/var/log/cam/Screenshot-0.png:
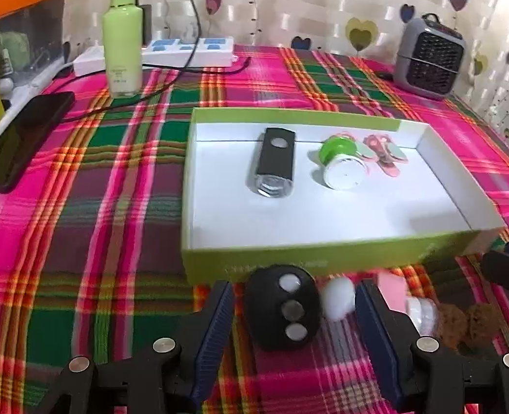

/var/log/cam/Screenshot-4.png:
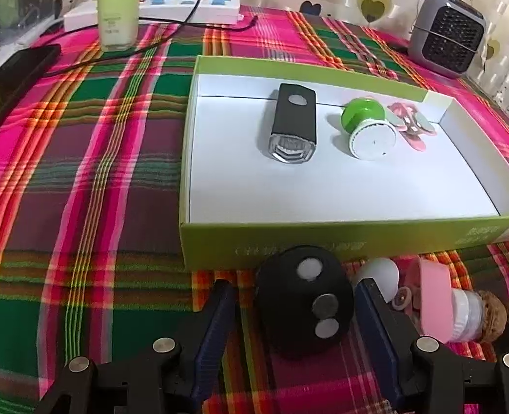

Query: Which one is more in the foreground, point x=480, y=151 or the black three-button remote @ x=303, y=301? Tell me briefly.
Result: Should be the black three-button remote @ x=303, y=301.
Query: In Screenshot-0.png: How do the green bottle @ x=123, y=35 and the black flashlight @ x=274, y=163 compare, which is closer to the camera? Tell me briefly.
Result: The black flashlight, I think.
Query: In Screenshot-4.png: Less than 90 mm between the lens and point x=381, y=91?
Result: no
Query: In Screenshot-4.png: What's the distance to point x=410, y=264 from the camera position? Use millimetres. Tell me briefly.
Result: 134 mm from the camera.
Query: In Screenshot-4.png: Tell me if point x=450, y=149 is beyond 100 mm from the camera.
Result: yes
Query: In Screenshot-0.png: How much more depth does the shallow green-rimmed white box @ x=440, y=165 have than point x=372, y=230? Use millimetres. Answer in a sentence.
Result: It's 49 mm deeper.
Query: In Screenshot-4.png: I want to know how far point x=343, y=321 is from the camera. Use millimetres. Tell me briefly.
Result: About 108 mm.
